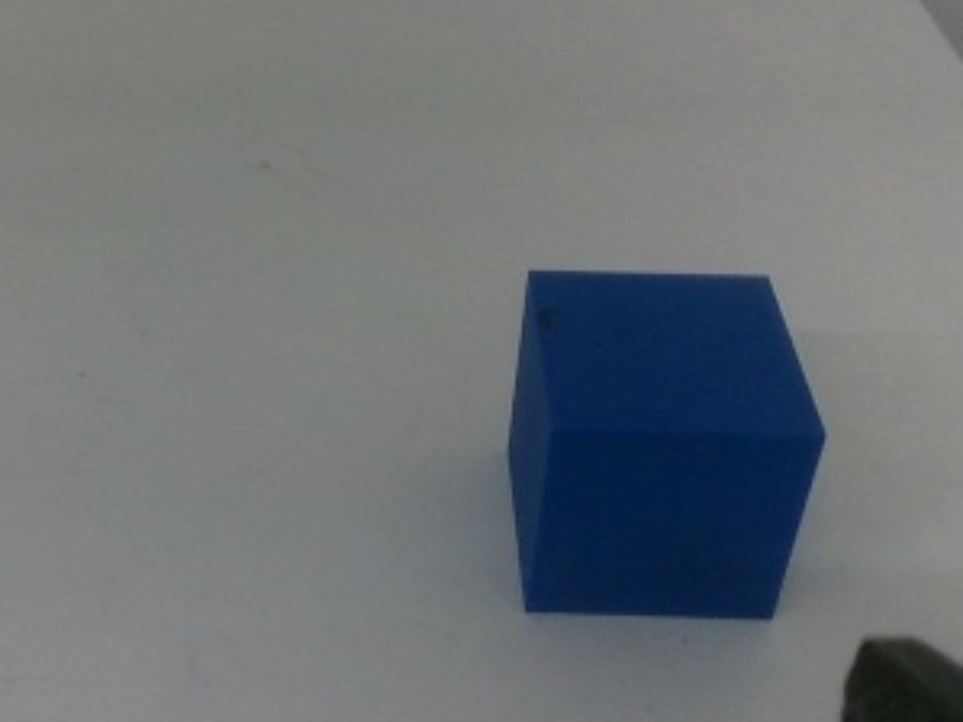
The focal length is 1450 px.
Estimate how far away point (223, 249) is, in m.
0.406
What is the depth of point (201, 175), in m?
0.435
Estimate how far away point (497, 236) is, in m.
0.414
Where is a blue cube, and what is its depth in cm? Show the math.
Pixel: (665, 414)
Edge pixels: (661, 615), (671, 276)
Apparent size = √((671 − 661)² + (615 − 276)²) = 339 px
Actual size ≈ 7.0 cm
Depth = focal length × actual size / apparent size = 1450 × 7.0 / 339 = 29.9 cm
